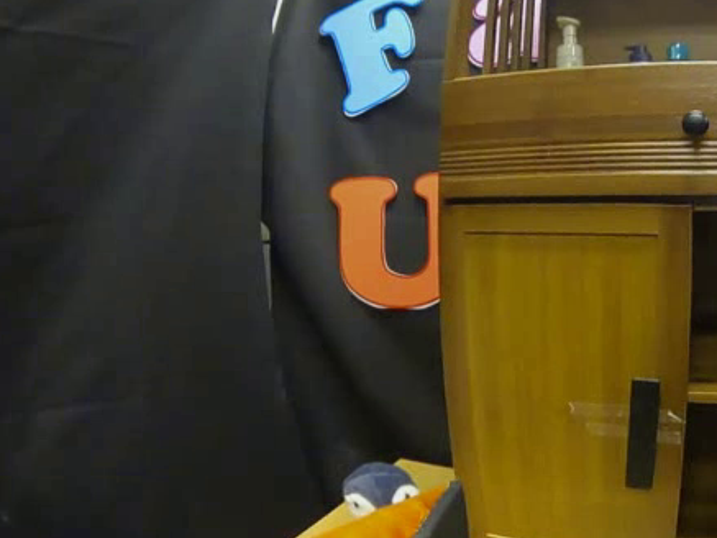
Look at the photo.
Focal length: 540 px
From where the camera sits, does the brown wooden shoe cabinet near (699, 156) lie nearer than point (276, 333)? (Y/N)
Y
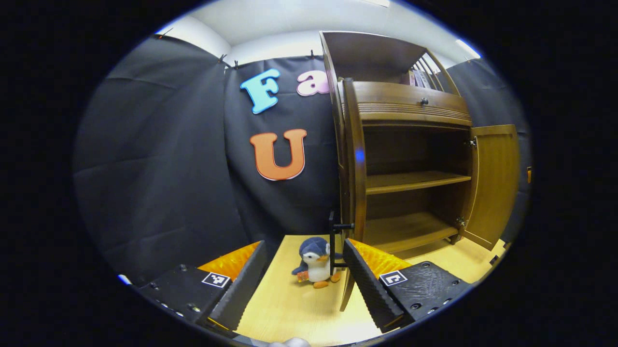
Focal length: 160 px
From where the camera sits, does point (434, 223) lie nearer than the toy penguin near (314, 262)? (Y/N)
N
